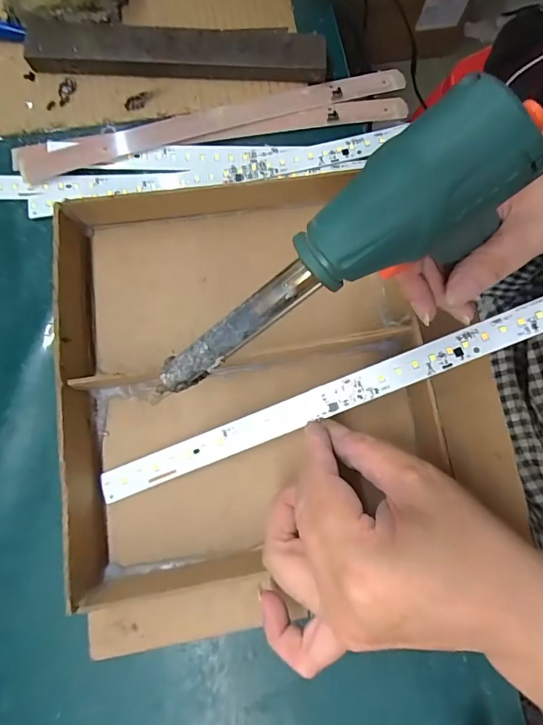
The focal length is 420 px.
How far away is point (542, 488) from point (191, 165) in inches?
13.26

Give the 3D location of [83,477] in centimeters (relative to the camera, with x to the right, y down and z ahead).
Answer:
(-10.5, 6.3, 25.5)

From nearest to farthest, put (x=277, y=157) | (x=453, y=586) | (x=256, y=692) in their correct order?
(x=453, y=586)
(x=256, y=692)
(x=277, y=157)

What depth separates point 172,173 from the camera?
11.20 inches

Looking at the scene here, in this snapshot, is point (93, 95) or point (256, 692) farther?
point (93, 95)

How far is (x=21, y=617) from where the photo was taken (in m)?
0.263

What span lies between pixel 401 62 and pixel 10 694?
0.802 meters

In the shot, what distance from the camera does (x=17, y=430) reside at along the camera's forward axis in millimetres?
269

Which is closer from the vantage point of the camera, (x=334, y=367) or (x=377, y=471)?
(x=377, y=471)

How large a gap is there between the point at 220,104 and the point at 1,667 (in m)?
0.365

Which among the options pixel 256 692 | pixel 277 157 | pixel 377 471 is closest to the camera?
pixel 377 471

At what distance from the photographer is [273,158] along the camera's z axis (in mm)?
280

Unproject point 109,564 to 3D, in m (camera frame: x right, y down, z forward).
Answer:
(-0.089, 0.110, 0.256)

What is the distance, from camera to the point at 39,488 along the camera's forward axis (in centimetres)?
26.8

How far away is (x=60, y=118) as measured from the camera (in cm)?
28.9

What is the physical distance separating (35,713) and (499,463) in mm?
290

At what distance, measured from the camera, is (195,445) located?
0.256 meters

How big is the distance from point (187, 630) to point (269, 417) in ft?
0.402

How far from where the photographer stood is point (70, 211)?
0.258 metres

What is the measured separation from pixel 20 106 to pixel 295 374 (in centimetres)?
26.7

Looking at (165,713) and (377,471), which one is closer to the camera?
(377,471)

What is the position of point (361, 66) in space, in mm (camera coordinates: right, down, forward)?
(134, -440, 574)

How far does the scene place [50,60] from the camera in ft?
0.916
